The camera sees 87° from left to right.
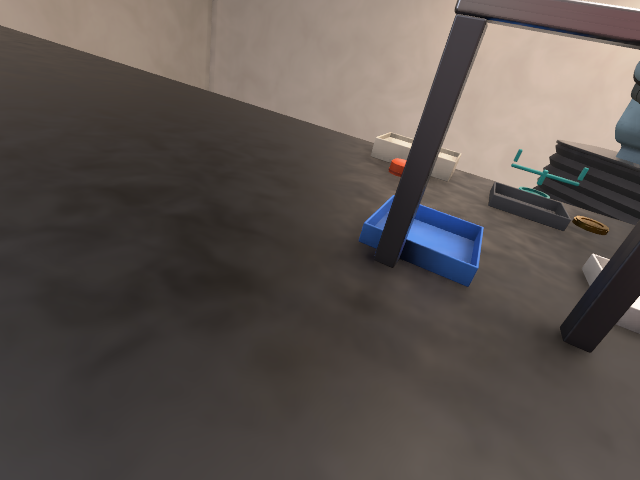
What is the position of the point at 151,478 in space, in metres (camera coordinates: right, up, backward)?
(-0.078, -0.110, -0.156)

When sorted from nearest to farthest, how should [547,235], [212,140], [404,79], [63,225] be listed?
[63,225] < [547,235] < [212,140] < [404,79]

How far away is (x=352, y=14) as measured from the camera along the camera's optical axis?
3.161 m

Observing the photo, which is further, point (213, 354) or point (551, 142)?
point (551, 142)

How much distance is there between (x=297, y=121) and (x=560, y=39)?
278.6 centimetres

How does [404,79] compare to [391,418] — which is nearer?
[391,418]

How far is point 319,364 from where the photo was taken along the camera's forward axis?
0.232 meters

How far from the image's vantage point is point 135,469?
0.158 metres

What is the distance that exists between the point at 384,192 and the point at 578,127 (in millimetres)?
3041

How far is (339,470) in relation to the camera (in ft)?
0.576

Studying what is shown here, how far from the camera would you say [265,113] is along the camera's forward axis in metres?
0.957

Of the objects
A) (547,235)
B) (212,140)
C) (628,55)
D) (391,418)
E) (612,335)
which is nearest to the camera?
(391,418)

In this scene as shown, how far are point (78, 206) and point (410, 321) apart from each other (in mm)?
343

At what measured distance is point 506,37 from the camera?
8.940 ft

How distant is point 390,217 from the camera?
0.342m

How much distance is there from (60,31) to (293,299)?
3.500 meters

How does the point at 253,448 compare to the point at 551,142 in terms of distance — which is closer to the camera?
the point at 253,448

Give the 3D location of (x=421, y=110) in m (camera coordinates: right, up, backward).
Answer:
(0.962, 1.227, -3.196)

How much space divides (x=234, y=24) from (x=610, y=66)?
3.504m

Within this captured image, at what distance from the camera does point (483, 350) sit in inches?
10.99

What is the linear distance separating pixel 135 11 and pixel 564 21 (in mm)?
3880

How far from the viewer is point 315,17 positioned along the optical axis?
3316 millimetres

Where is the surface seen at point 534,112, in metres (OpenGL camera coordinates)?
(1.793, 1.066, -2.820)
